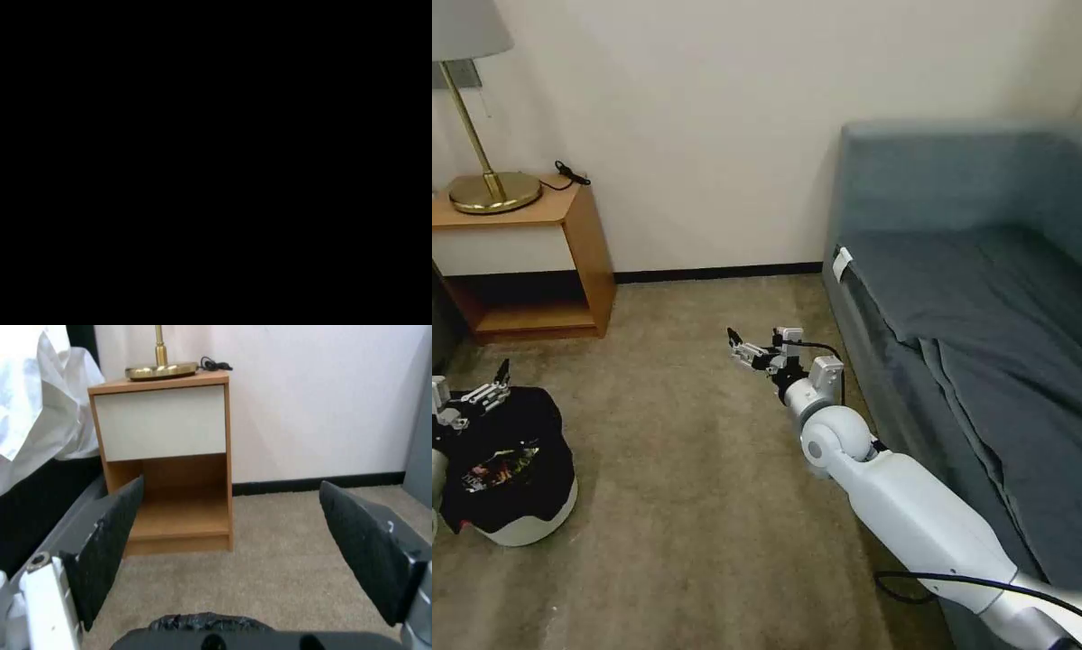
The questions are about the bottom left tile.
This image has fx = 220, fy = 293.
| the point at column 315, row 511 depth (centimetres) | 93.7 |
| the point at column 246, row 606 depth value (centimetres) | 60.9 |
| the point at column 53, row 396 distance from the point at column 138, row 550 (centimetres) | 47.1 |
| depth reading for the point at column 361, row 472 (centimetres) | 103.5 |
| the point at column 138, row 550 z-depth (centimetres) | 79.3 |
